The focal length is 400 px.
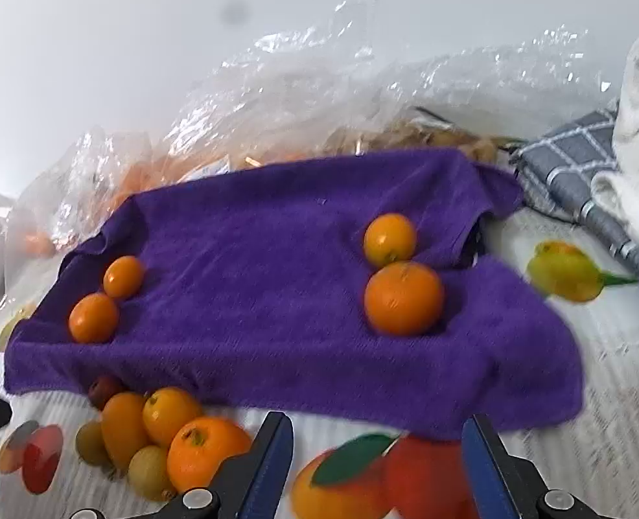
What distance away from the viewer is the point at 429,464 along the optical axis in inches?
5.81

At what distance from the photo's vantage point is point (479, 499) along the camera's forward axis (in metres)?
0.08

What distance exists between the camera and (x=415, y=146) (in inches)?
13.40

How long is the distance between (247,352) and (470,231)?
140mm

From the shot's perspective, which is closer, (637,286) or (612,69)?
(637,286)

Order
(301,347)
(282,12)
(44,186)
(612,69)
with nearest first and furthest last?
(301,347) → (612,69) → (282,12) → (44,186)

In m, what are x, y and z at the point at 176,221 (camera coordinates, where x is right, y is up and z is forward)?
(-0.140, 0.040, 0.374)

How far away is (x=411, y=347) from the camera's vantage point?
0.16 meters

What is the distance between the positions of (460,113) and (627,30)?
9.68 inches

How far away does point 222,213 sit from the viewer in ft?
1.19

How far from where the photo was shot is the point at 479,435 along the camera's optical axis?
8.9cm

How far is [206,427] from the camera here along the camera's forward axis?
15.1 centimetres

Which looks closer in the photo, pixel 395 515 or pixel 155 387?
pixel 395 515

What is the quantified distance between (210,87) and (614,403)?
454 mm

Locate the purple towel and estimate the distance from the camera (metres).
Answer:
(271, 301), 0.249 metres

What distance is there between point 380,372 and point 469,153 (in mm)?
250

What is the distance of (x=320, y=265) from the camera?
268 mm

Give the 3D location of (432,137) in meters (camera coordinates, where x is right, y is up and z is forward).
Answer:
(0.099, 0.113, 0.343)
